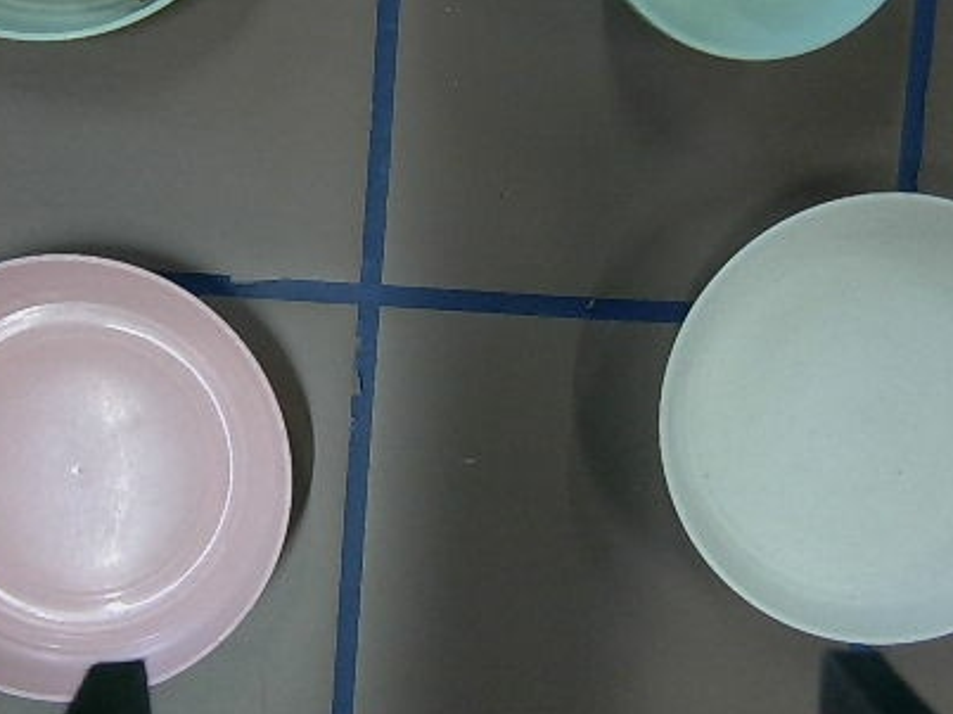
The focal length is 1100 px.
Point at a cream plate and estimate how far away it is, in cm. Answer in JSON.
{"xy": [890, 394], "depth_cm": 50.0}
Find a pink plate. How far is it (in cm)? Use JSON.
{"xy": [67, 461], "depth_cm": 50.9}
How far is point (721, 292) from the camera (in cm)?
47.8
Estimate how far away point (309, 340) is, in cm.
50.8
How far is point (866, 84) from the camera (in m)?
0.499
